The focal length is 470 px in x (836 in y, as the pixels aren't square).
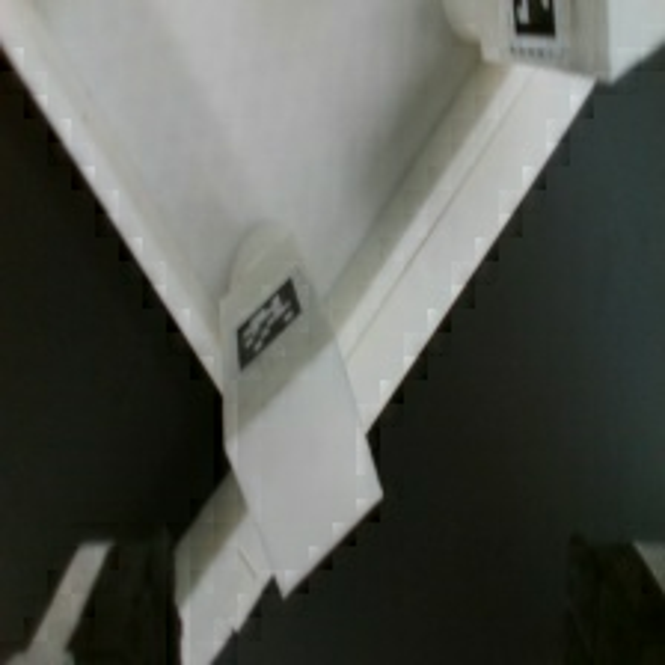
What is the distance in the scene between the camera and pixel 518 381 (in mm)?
244

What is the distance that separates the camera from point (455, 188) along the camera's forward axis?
18.3cm

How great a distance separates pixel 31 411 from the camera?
18.8 cm

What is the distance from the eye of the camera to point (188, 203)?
0.605 feet

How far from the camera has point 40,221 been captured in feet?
0.576

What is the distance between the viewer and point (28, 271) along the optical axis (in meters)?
0.178

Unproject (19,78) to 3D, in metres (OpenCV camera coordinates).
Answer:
(-0.112, -0.049, 0.165)

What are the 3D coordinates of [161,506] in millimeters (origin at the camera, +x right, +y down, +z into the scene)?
(-78, 45, 210)

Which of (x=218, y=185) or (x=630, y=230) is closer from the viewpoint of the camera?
(x=218, y=185)

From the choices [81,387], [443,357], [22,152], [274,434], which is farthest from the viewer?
[443,357]

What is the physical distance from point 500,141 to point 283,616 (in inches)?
6.31

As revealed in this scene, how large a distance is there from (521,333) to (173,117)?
173 mm

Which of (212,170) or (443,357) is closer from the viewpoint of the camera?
(212,170)

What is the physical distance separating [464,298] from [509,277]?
0.024 meters

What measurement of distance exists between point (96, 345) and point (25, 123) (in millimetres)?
52

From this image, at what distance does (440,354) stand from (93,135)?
156 millimetres

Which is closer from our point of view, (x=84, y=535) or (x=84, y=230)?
(x=84, y=230)

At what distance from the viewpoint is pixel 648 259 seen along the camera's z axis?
0.250 metres

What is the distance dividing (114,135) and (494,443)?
195mm

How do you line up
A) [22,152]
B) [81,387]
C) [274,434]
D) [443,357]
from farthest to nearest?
[443,357] > [81,387] > [22,152] > [274,434]

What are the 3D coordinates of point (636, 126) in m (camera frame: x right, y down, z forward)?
(0.148, -0.056, 0.232)

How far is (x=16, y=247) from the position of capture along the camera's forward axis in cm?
17.5

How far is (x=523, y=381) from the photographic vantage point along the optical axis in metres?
0.245
